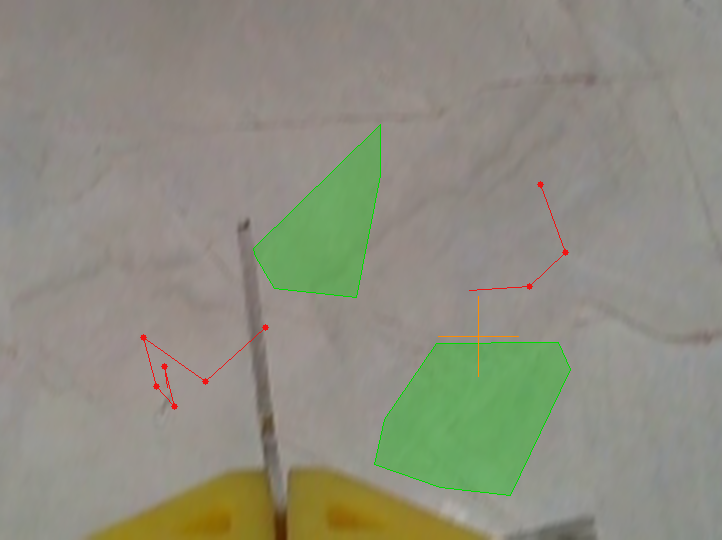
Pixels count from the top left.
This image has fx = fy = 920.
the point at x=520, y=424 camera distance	8 inches
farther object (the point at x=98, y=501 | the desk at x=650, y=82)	the point at x=98, y=501
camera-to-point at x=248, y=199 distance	10 inches
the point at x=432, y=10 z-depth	8 inches
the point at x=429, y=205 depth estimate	8 inches
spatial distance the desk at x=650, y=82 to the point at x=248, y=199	4 inches
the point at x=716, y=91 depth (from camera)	7 inches
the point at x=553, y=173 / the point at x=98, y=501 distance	7 inches
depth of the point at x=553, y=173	8 inches
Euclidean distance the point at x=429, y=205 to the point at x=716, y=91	3 inches
